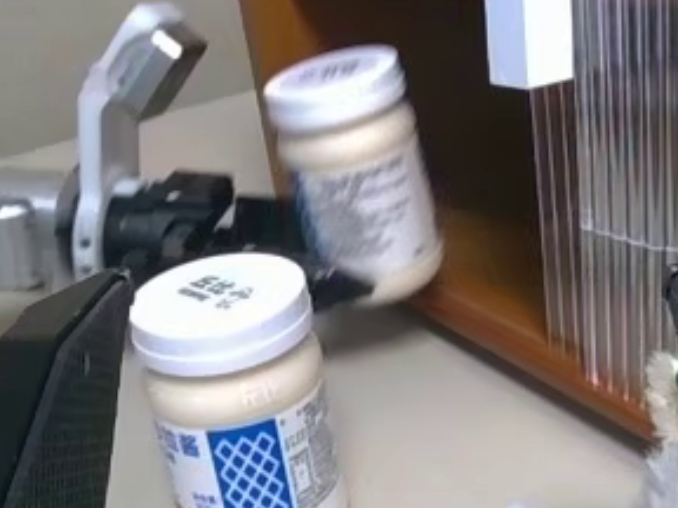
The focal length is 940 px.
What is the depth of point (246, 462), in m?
0.285
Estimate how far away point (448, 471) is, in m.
0.339
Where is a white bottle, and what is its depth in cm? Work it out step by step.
Position in the image: (229, 351)
Opposite edges: (159, 437), (324, 400)
Apparent span = √((324 − 159)² + (437 − 400)²) = 169 px
Physical span ≈ 5.3 cm
Distance = focal length × physical span / apparent span = 940 × 5.3 / 169 = 29.5 cm
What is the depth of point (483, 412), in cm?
36.6
